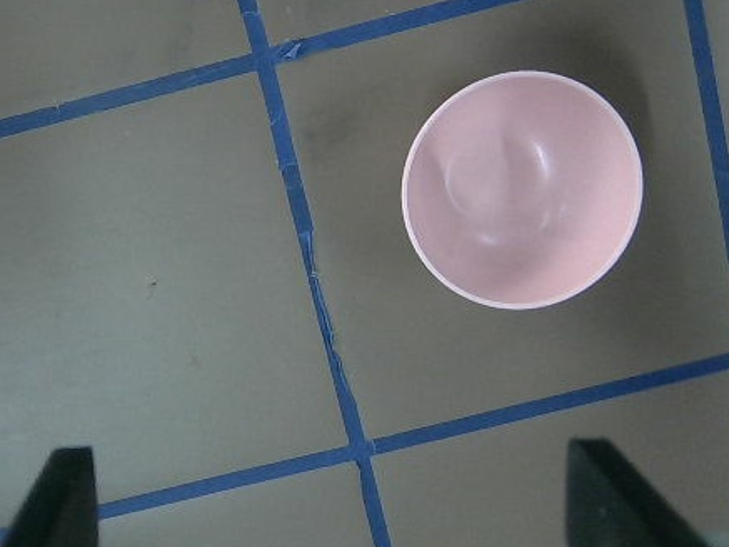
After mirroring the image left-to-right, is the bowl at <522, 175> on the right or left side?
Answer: left
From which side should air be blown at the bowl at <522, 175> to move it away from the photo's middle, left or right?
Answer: left
